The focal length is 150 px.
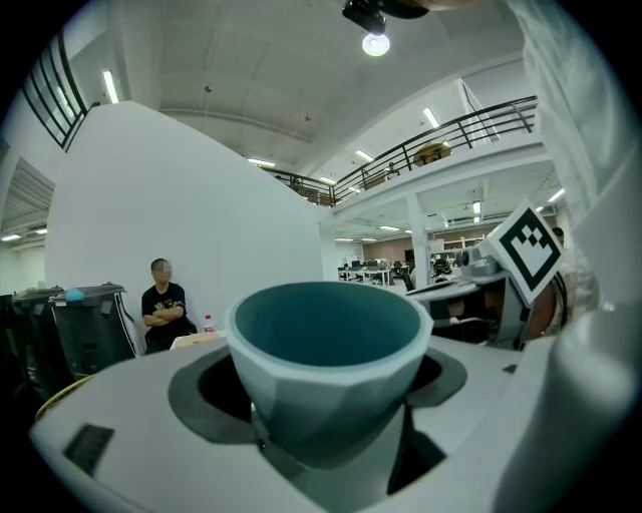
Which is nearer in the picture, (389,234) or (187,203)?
(187,203)

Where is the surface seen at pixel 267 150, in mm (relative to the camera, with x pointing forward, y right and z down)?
(5523, -2328, -4601)

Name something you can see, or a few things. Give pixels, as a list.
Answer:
- cup [326, 367]

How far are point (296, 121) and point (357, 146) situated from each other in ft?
9.09

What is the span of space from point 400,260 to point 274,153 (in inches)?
316.65

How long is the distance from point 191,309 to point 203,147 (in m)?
1.94

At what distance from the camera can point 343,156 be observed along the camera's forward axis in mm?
5945

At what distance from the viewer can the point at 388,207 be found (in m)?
3.75

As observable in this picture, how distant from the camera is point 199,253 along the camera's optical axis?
1356 millimetres

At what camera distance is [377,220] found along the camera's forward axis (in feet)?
18.18

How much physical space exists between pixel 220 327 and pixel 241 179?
70.77 inches

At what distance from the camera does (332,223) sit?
4794 mm

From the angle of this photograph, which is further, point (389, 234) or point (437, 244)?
point (389, 234)

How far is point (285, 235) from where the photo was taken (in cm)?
202.5

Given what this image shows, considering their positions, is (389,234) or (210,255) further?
(389,234)

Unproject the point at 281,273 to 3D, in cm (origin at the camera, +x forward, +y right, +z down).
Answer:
(194.5, -52.7, 20.8)

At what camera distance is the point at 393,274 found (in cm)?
737.3

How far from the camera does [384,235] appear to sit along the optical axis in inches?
303.10
